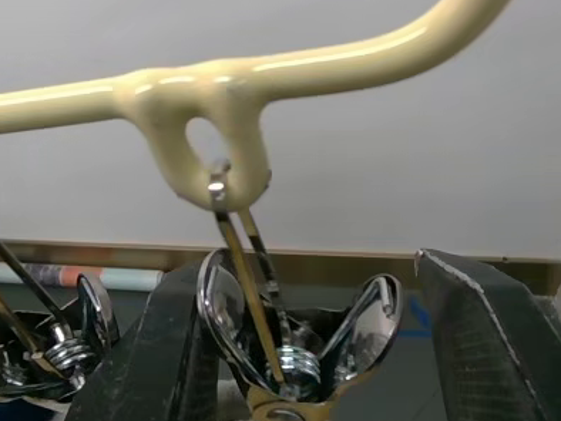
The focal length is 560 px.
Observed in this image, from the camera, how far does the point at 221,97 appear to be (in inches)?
3.18

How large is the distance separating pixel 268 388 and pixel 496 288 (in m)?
0.042

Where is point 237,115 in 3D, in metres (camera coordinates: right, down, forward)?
(-0.006, -0.014, 0.083)

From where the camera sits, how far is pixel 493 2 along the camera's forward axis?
0.069 metres

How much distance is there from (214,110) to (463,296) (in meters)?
0.047

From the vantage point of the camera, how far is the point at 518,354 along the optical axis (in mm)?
68

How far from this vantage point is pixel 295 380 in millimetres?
100

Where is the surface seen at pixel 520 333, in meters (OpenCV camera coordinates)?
(0.031, 0.016, 0.071)

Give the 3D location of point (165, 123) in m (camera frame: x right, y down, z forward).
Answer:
(-0.017, -0.013, 0.084)

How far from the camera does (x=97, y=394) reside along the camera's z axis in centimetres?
6.8

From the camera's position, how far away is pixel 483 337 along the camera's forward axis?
0.076m

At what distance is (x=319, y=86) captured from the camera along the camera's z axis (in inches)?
3.11

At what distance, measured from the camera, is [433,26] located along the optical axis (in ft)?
0.238

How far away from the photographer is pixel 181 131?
87mm
